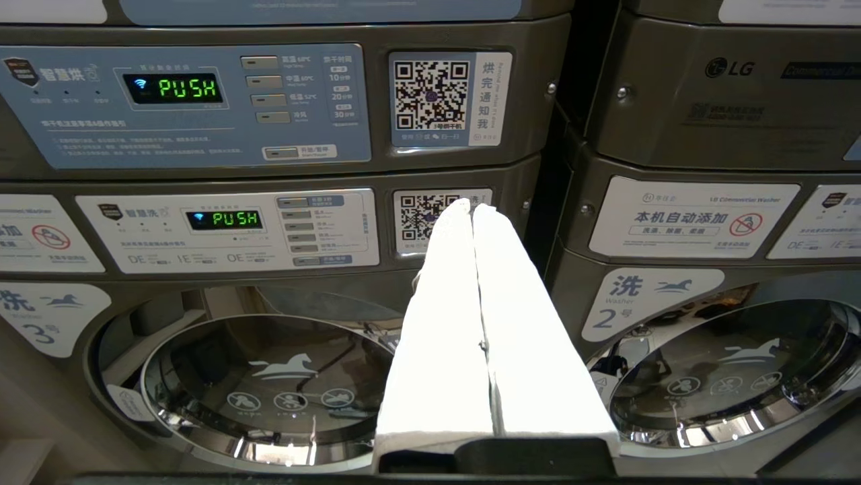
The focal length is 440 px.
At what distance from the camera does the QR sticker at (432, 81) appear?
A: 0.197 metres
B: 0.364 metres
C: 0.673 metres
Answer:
B
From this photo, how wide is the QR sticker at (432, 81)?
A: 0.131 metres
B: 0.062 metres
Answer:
B
